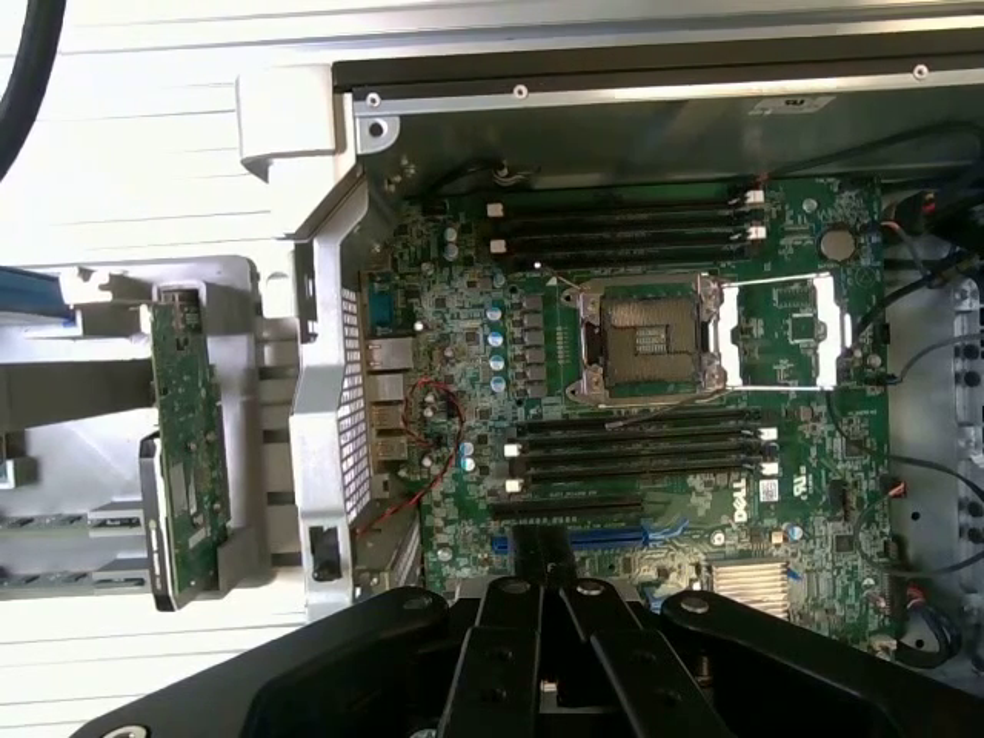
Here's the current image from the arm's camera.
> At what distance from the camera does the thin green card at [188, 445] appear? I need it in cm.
Estimated at 31.6 cm.
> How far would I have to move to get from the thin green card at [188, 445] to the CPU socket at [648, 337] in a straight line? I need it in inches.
Roughly 10.3 in in a straight line.
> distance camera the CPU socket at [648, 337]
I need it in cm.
Maybe 35.8 cm.
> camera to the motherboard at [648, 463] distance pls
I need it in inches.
Roughly 14.2 in from the viewpoint.
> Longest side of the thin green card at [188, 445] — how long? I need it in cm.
About 16.0 cm, I think.
